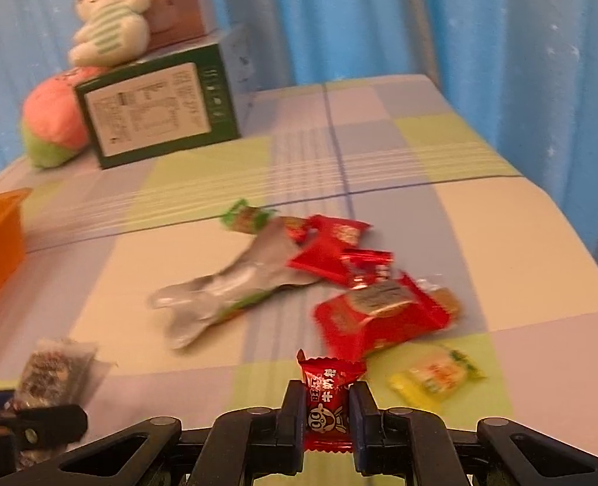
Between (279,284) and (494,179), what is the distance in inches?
8.86

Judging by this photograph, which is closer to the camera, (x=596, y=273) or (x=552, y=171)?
(x=596, y=273)

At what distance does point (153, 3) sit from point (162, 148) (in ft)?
0.779

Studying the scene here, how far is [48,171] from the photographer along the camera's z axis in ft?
2.059

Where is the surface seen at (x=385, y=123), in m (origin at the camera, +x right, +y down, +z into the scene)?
(0.104, -0.148, 0.515)

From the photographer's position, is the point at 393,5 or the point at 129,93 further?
the point at 393,5

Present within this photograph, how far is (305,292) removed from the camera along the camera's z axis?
0.298 metres

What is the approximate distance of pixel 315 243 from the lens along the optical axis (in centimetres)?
30.2

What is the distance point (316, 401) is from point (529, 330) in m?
0.166

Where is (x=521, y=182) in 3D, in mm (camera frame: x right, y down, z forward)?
(203, -60, 365)

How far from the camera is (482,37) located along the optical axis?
0.687 meters

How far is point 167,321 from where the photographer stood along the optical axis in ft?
0.976

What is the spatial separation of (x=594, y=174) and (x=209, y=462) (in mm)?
938

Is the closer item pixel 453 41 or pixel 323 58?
pixel 453 41

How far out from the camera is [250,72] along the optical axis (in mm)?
679

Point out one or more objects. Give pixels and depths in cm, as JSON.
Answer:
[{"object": "plush rabbit", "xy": [114, 9], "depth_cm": 48.2}, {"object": "silver wrapper", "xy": [223, 295], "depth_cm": 28.3}, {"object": "yellow candy", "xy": [436, 377], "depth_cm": 20.7}, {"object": "green box", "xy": [158, 114], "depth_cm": 52.7}, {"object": "pink plush", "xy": [50, 126], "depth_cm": 56.2}, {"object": "small red candy", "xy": [326, 400], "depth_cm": 13.1}]

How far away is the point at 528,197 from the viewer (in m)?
0.344

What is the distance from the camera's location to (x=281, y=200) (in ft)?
1.308
